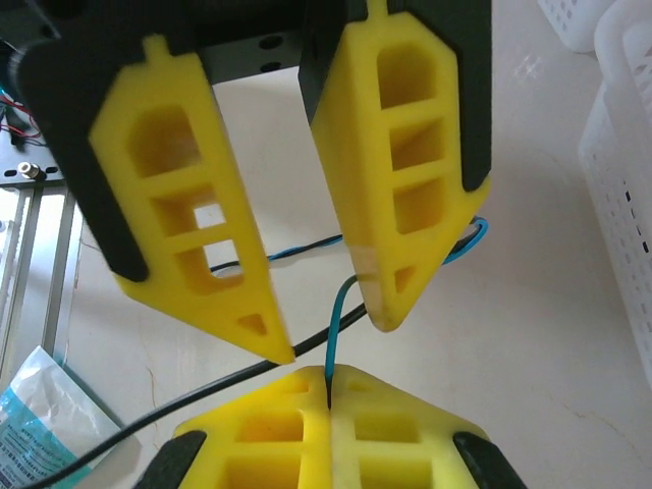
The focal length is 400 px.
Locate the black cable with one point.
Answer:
(204, 392)

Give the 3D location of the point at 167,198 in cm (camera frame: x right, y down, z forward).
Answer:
(-2.7, -0.8, 6.9)

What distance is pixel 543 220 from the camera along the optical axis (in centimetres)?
29.1

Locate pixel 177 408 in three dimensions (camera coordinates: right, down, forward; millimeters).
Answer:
(-99, 111, 270)

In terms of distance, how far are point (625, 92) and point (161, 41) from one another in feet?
0.758

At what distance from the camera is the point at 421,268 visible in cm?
8.3

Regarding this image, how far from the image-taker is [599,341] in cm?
26.3

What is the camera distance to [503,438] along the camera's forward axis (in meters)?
0.250

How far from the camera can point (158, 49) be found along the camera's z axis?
60 millimetres

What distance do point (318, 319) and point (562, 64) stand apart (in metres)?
0.291

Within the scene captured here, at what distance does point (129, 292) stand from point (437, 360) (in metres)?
0.235

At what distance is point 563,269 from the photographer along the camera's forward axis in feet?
0.916

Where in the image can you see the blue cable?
(332,326)

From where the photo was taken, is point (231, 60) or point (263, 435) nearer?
point (263, 435)

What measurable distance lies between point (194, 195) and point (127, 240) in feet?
0.044

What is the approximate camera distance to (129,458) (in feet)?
0.858

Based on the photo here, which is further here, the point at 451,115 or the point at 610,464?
the point at 610,464

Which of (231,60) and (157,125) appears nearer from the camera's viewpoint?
(157,125)

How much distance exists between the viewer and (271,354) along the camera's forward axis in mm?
82
